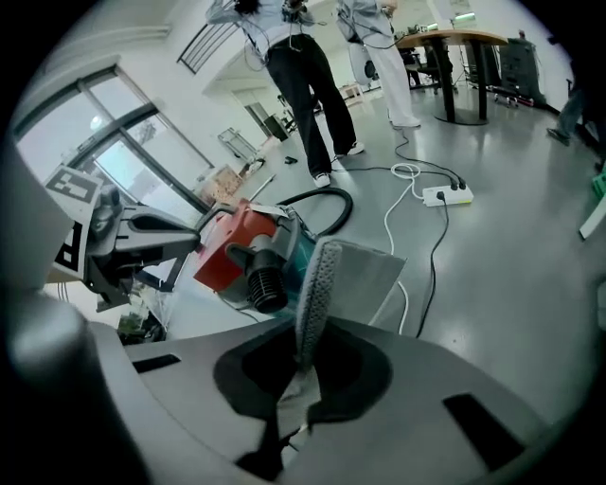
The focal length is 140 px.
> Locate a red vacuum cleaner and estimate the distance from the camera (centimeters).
(x=231, y=251), 20 cm
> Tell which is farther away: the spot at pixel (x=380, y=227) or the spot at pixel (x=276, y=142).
spot at pixel (x=276, y=142)
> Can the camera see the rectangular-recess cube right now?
no
